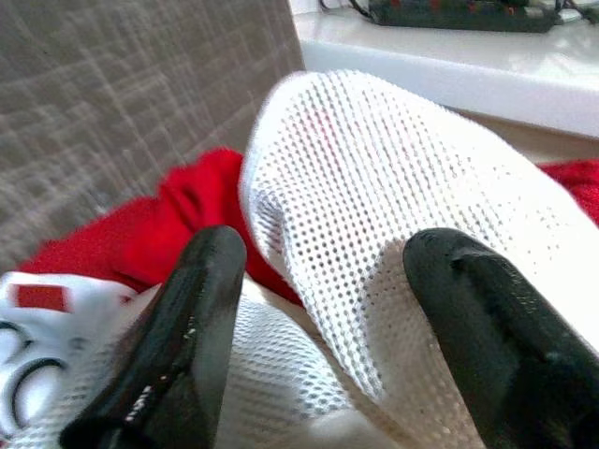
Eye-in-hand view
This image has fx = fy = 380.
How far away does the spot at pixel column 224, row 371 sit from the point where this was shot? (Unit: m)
Roughly 0.08 m from the viewpoint.

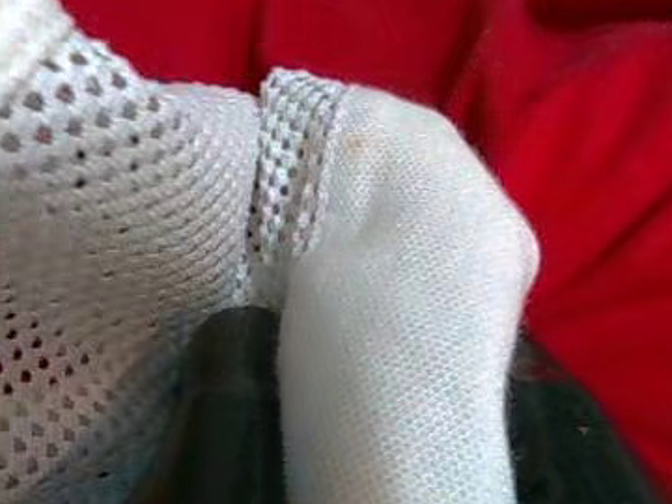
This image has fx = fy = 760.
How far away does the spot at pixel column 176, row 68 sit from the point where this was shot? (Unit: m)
Roughly 0.10 m from the viewpoint.

